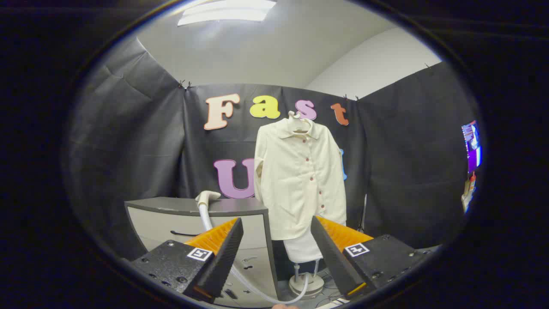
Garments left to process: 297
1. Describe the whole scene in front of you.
A pale long garment with buttons hangs in front of a black curtain decorated with large colourful letters. To its left is a cabinet with a dark top, where a white nozzle on a hose rests. Your two gripper jaws, with orange parts and printed square markers, reach in from the bottom of the view.
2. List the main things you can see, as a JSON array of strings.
["shirt", "hanger", "cabinet", "hose with a white nozzle", "colourful letters", "black curtain", "gripper jaws", "ceiling light"]
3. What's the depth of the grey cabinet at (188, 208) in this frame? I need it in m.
I'd estimate 0.377 m.
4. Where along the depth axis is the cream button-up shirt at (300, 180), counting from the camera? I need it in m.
It's 0.580 m away.
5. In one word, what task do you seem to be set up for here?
Steaming
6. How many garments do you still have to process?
I still have 297 garments to process.
